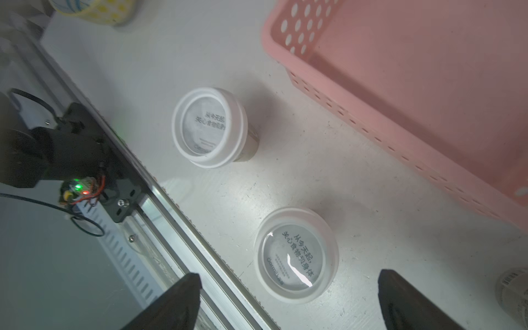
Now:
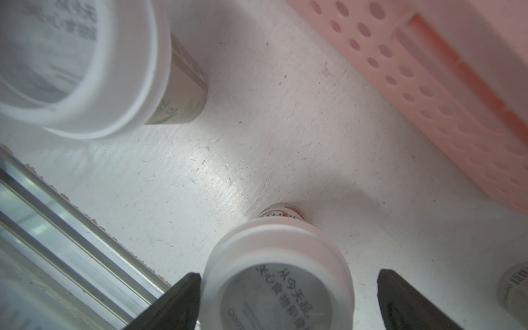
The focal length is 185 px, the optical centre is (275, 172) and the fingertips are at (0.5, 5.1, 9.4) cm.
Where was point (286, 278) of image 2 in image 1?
[298, 240]
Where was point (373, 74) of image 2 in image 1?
[355, 126]
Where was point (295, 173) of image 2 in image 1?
[311, 190]
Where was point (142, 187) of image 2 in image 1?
[219, 200]
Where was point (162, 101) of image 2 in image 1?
[241, 150]
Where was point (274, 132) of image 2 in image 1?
[298, 164]
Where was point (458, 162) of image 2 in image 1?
[426, 178]
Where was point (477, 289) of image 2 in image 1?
[476, 291]
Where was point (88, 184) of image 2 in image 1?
[190, 198]
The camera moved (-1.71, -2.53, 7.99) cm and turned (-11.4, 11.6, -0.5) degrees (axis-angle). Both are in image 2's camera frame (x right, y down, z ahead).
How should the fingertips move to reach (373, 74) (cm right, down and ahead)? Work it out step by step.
Same point in image 1: (355, 126)
Lens distortion: small
With the camera's turn undone = (355, 126) rotated by (11.4, -11.6, 0.5) degrees = (318, 89)
Disparity in x = 318 − 373 = -55 px
Pixels from centre = 318 − 275 = 43 px
Depth = (focal length × move right − pixels from centre × move ahead) / disparity = (185 × (-1.71) − 43 × 7.99) / (-55) = (-316.35 − 343.57) / (-55) = -659.92 / (-55) = 12.0 cm
Right of the camera ≈ 6.3 cm
Down from the camera ≈ -6.0 cm
Offset = (right, down, depth) − fingertips = (6.3, -6.0, 12.0) − (0.5, 5.1, 9.4) = (5.8, -11.1, 2.6) cm
Between the fingers? no
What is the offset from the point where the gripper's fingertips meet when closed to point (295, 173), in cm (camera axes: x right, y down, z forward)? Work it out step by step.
Same point in image 1: (311, 190)
Lens distortion: small
With the camera's turn undone = (311, 190) rotated by (11.4, -11.6, 0.5) degrees = (273, 153)
Disparity in x = 273 − 295 = -22 px
Pixels from centre = 273 − 275 = -2 px
Depth = (focal length × move right − pixels from centre × move ahead) / disparity = (185 × (-1.71) − (-2) × 7.99) / (-22) = (-316.35 − (-15.98)) / (-22) = -300.37 / (-22) = 13.7 cm
Right of the camera = (x − centre x) × depth / focal length = (295 − 275) × 13.7 / 185 = 1.5 cm
Down from the camera = (y − centre y) × depth / focal length = (173 − 172) × 13.7 / 185 = 0.1 cm
Offset = (right, down, depth) − fingertips = (1.5, 0.1, 13.7) − (0.5, 5.1, 9.4) = (1.0, -5.0, 4.3) cm
Between the fingers? no
